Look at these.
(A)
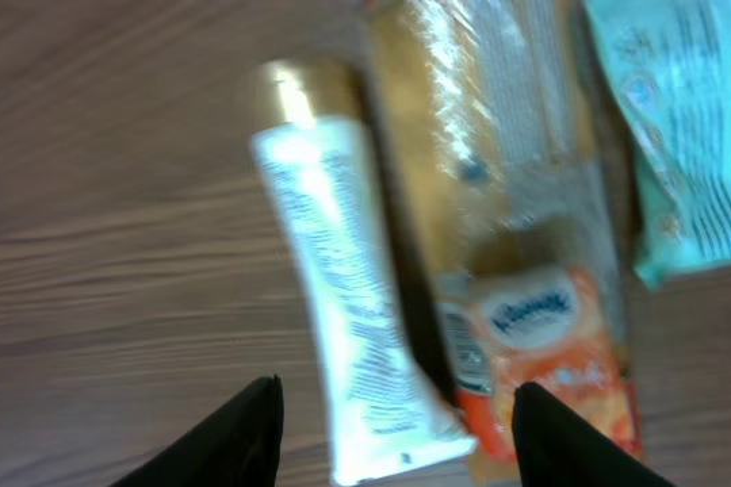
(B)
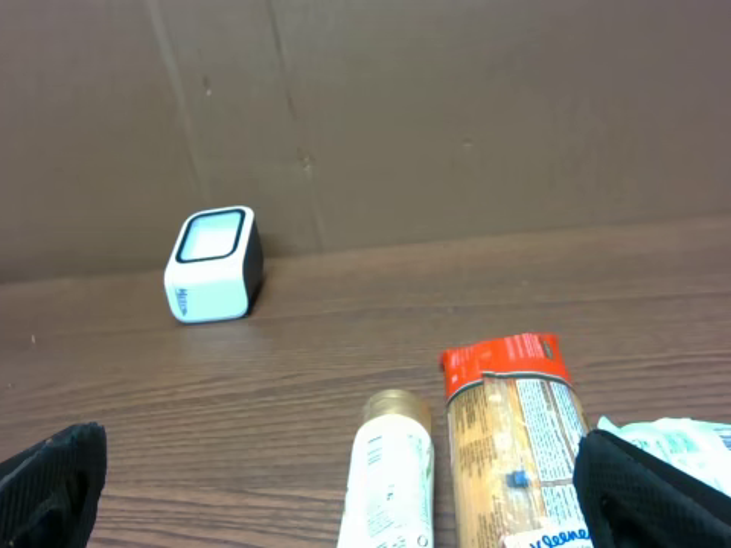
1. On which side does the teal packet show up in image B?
Right.
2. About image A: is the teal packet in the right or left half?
Right.
